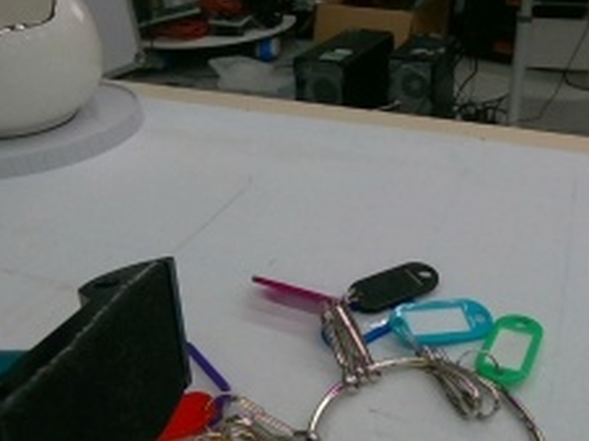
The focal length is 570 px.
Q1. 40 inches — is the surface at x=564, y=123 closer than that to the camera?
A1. no

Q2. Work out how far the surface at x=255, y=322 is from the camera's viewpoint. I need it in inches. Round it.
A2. ~10 inches

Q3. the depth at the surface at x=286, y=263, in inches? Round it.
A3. ~12 inches

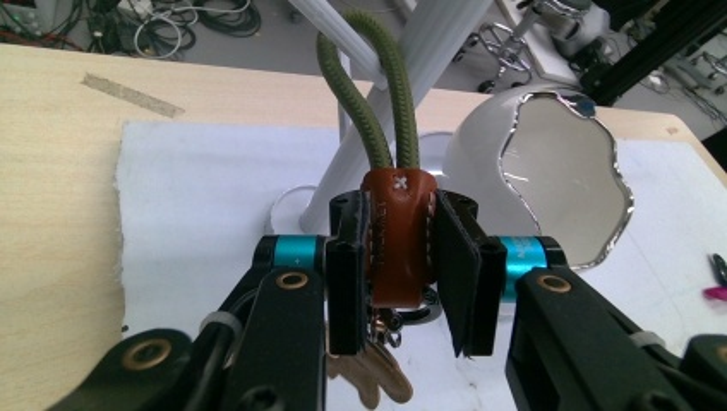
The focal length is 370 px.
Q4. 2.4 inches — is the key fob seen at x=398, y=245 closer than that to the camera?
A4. no

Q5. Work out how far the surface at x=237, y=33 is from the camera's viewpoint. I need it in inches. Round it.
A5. ~50 inches

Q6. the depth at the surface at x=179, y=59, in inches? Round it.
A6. ~44 inches

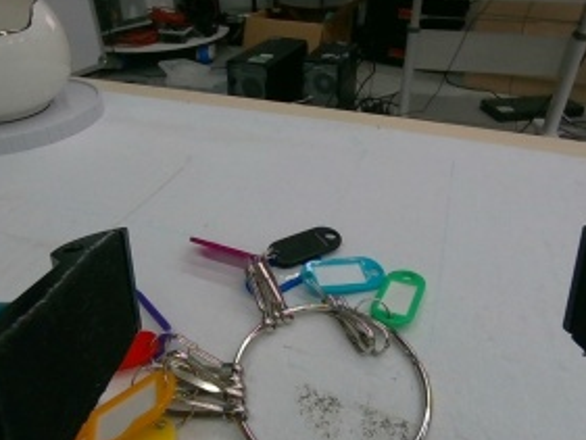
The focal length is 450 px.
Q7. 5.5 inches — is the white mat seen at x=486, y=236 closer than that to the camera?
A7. no

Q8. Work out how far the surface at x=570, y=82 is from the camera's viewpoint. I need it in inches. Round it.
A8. ~65 inches

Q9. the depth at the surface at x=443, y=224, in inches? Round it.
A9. ~11 inches

